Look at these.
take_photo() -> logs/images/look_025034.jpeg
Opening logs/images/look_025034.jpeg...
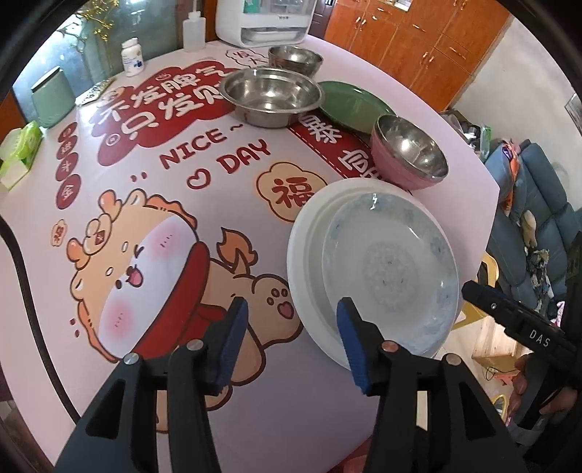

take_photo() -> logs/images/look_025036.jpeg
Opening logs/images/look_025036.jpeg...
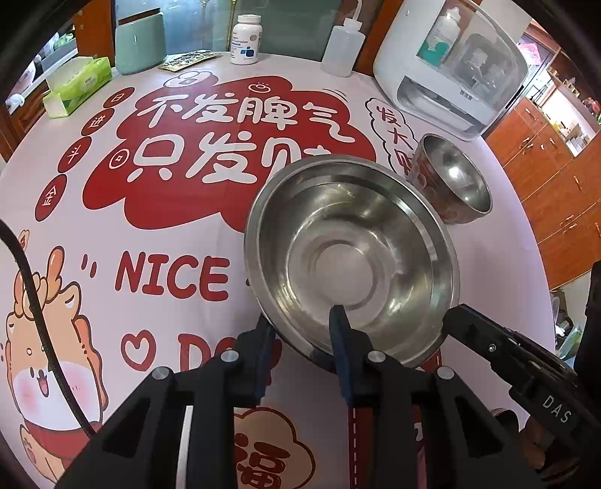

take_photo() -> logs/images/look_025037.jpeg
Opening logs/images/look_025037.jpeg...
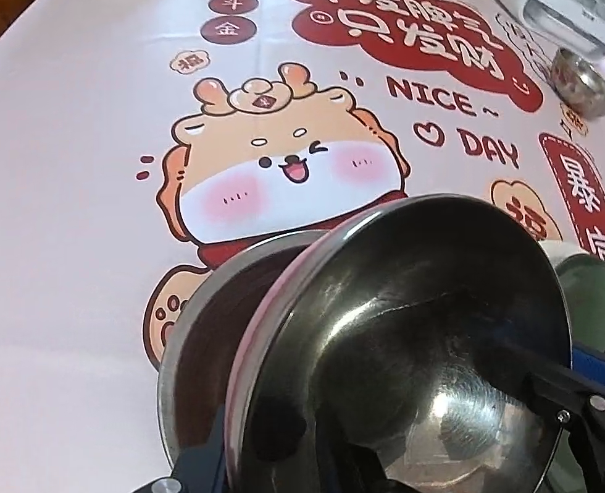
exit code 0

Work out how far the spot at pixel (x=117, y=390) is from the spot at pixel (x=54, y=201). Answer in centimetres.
14.2
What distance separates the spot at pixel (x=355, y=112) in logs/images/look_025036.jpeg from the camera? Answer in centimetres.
28.8
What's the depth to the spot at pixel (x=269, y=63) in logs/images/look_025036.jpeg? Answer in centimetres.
31.7
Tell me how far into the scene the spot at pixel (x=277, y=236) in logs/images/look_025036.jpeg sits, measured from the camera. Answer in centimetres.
15.2
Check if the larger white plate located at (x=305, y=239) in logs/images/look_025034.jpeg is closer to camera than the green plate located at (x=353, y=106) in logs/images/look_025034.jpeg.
yes
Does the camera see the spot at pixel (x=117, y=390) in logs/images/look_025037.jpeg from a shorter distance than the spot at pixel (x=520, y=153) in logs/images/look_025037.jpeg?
yes
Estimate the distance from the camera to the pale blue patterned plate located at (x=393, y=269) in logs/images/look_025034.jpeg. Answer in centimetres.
23.6
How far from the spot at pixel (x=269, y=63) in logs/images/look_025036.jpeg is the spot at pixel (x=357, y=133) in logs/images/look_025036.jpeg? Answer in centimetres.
24.4
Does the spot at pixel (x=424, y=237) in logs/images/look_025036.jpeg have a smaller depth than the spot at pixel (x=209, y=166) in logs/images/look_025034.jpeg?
yes
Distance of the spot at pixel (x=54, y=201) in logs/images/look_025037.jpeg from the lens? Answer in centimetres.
22.5
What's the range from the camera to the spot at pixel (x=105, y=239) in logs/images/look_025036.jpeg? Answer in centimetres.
14.4
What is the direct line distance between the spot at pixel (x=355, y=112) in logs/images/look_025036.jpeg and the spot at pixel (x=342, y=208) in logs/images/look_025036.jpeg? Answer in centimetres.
21.2
